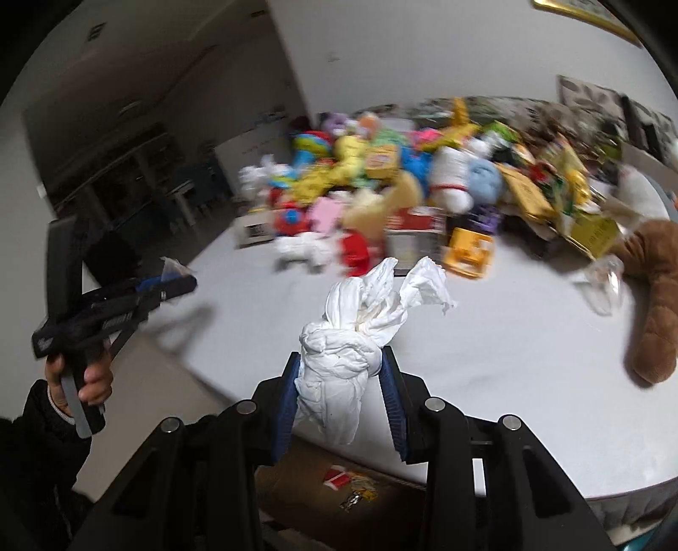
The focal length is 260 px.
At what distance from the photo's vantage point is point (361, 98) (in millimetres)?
1478

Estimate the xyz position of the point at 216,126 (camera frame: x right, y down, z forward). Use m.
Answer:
(-2.002, -2.688, 3.199)

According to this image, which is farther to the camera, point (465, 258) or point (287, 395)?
point (465, 258)

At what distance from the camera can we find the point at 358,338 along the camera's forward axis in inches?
4.46

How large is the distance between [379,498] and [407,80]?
2.146m

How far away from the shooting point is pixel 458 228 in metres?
0.233

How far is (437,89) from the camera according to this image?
3.956ft

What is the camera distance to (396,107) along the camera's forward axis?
1335mm

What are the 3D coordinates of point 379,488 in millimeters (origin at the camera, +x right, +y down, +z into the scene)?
(115, 579, 614)

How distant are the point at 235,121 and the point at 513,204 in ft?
13.643

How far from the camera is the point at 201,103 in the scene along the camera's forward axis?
2.977m

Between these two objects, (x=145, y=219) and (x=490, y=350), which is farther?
(x=145, y=219)

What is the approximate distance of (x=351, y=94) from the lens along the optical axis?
1487 millimetres

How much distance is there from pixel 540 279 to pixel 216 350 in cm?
33.0

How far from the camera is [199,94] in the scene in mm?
2862

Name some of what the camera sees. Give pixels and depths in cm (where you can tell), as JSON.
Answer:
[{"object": "cardboard box", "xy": [339, 483], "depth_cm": 64.9}, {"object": "brown plush", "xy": [657, 288]}]

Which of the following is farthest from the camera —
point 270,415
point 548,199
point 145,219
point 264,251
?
point 145,219

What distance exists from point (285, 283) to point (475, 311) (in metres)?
0.207
